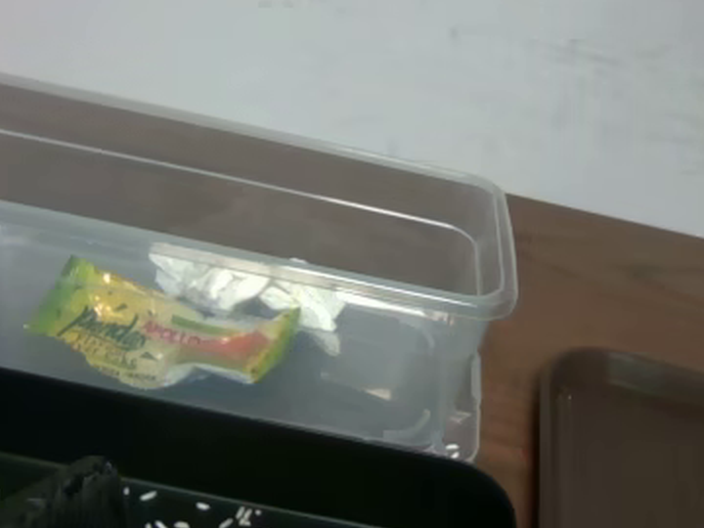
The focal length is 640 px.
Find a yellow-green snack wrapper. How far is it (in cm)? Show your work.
Location: (137, 333)
Edges: (41, 305), (278, 363)
Size in pixels = sqrt((278 - 41)^2 + (363 - 305)^2) = 244 px
True size: about 10.4 cm
Distance from the camera = focal length * true size / size in pixels = 640 * 10.4 / 244 = 27.3 cm
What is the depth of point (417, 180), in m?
0.364
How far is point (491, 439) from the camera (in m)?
0.335
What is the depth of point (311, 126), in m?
0.614
